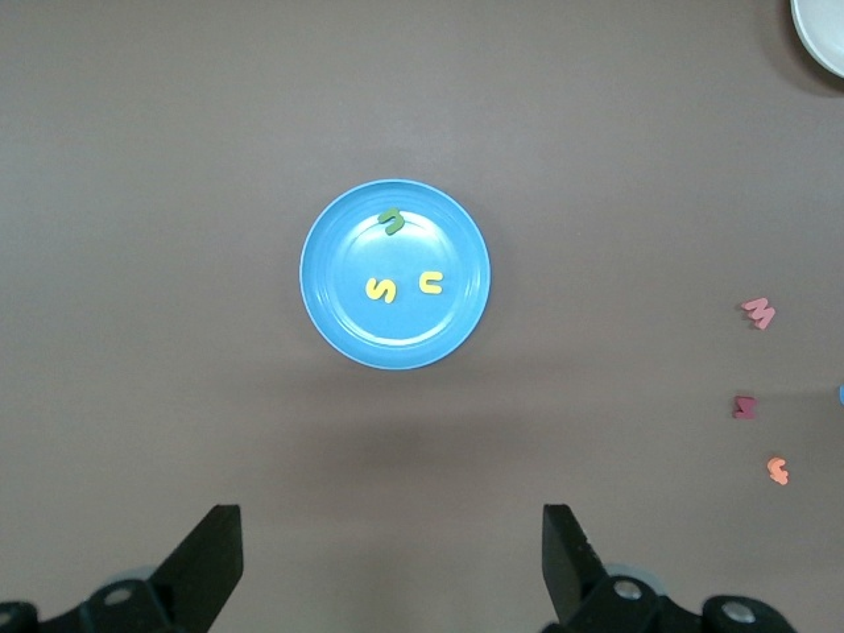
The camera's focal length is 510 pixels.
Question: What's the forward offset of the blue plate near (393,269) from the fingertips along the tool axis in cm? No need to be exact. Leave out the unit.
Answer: 39

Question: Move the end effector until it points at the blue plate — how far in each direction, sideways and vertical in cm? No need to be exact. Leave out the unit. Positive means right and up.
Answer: [-3, 8]

